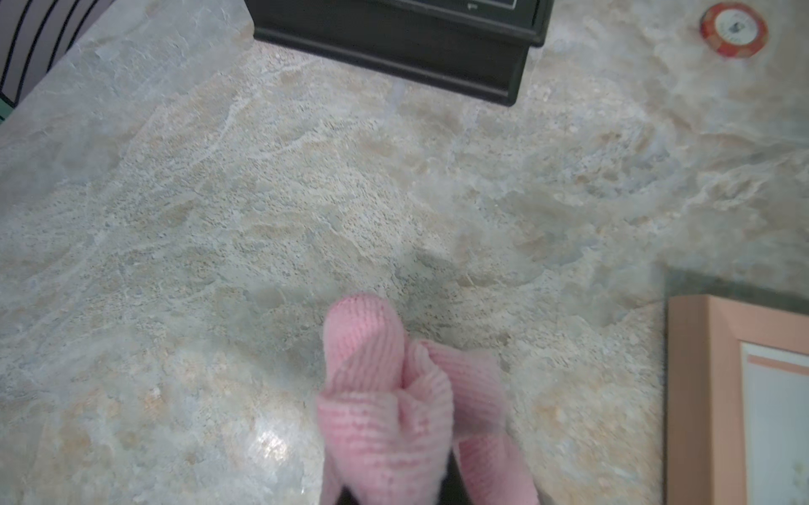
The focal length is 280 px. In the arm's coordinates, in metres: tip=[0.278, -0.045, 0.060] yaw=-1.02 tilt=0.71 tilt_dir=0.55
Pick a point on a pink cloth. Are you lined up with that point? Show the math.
Pink cloth: at (411, 400)
Going straight down, the gripper lands at: (400, 414)
Error right in the picture ≈ 0.003 m
Error up in the picture ≈ 0.010 m
Picture right, in the arm's axes = (cos(yaw), sin(yaw)) = (cos(-1.02), sin(-1.02)) = (0.523, -0.852)
Picture up, in the arm's axes = (-sin(yaw), cos(yaw)) = (0.852, 0.523)
Move = error right × picture right + error up × picture up = 0.003 × (0.523, -0.852) + 0.010 × (0.852, 0.523) = (0.010, 0.003) m
New position = tip + move = (0.278, -0.045) + (0.010, 0.003) = (0.288, -0.042) m
Distance to move = √(0.010² + 0.003²) = 0.010 m
Lined up (within 0.02 m)? 0.010 < 0.02, so yes
